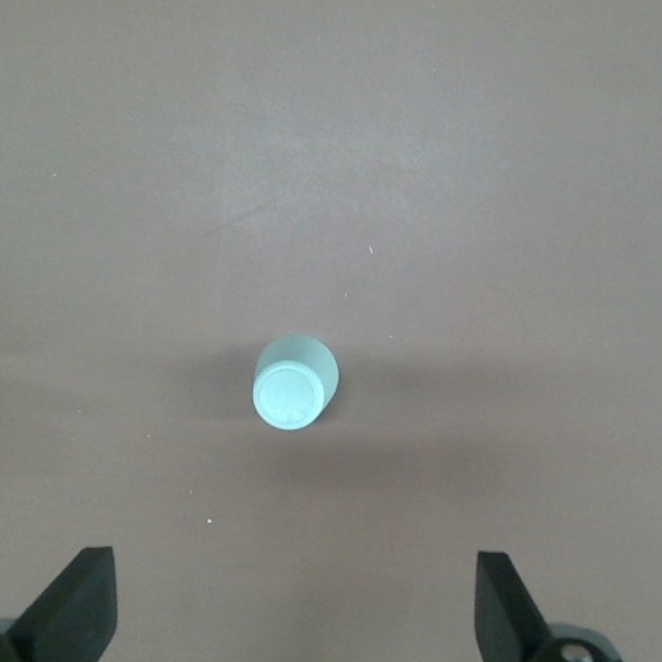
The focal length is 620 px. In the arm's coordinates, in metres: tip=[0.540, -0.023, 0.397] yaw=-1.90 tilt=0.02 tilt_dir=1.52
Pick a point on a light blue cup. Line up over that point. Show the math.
Light blue cup: pixel (298, 371)
Going straight down, the gripper lands at: (336, 354)
Error right in the image ≈ -0.028 m
Error up in the image ≈ -0.001 m
Image right, in the arm's axes = (cos(yaw), sin(yaw)) = (cos(-1.90), sin(-1.90)) = (-0.323, -0.946)
Image up, in the arm's axes = (-sin(yaw), cos(yaw)) = (0.946, -0.323)
Move = error right * image right + error up * image up = -0.028 * (-0.323, -0.946) + (-0.001) * (0.946, -0.323) = (0.008, 0.027) m
Target = tip + move = (0.540, -0.023) + (0.008, 0.027) = (0.548, 0.004) m
Length of the move = sqrt(0.008^2 + 0.027^2) = 0.028 m
Lined up before the move (within 0.02 m)? 0.028 >= 0.02, so no
